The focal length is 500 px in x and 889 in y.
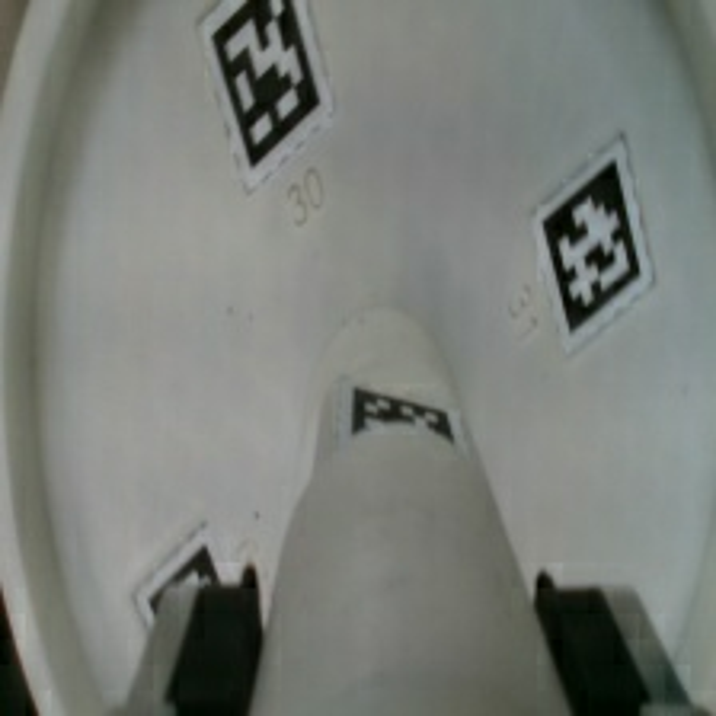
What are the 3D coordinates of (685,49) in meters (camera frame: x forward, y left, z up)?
(0.127, -0.081, 0.043)

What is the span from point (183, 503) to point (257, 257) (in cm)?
4.7

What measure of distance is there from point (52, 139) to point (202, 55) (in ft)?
0.13

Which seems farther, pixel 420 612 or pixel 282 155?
pixel 282 155

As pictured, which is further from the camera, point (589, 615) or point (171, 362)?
point (171, 362)

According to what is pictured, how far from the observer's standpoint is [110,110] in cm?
13.1

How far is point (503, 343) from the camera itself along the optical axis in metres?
0.14

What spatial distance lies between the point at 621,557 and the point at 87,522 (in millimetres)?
158

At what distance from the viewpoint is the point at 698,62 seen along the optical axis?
12.6cm

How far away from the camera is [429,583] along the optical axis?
65 mm

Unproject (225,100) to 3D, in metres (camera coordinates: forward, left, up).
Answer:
(0.132, 0.036, 0.037)

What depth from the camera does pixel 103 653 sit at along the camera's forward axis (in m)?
0.15

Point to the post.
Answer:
[391,529]

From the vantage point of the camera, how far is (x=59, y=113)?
0.421 ft

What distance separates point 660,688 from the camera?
0.231 ft

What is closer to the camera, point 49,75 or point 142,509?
point 49,75

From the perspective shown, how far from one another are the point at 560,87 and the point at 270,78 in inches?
2.98

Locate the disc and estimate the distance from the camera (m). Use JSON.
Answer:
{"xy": [193, 353], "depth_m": 0.141}

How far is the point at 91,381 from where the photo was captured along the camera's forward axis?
0.14 m
